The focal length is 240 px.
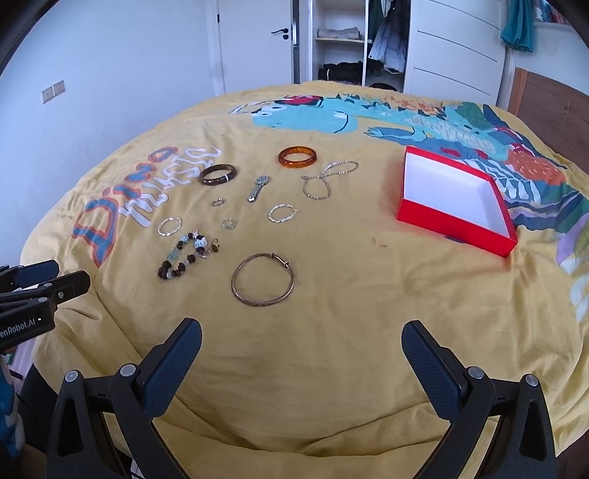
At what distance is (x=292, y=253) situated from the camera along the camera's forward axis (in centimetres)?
28.0

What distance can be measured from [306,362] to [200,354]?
0.327 feet

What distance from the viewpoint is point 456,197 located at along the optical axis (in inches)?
14.06

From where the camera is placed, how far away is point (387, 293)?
233 millimetres

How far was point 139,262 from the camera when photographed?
26.9 centimetres

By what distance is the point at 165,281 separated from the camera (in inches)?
9.77

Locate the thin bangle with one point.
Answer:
[263,285]

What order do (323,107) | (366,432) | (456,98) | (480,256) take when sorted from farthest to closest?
(456,98) > (323,107) > (480,256) > (366,432)

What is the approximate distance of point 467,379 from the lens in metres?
0.05

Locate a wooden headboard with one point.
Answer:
[556, 107]

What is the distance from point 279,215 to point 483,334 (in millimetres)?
306

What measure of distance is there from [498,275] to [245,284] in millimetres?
331

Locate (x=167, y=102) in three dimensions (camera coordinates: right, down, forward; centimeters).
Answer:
(-109.7, -119.6, 155.7)

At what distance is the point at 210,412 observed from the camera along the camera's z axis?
0.16 meters

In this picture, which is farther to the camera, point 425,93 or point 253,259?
point 425,93

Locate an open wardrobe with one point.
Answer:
(358, 39)

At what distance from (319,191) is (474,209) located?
29.0 centimetres

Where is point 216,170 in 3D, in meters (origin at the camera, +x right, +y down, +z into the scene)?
(-0.159, -0.142, 0.445)

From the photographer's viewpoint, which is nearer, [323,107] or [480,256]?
[480,256]

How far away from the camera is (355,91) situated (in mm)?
982
